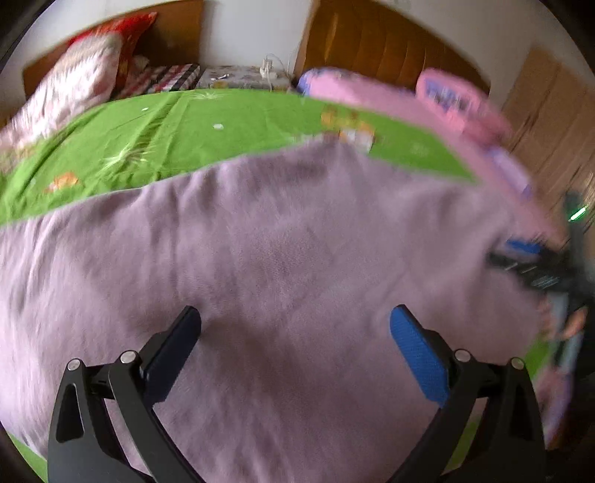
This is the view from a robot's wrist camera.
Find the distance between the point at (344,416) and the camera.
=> 0.104 m.
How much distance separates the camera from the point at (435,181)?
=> 0.254 m.
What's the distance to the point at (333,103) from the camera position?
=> 0.356 m.
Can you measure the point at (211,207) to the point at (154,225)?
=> 0.048 m.
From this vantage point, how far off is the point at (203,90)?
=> 0.293 m.
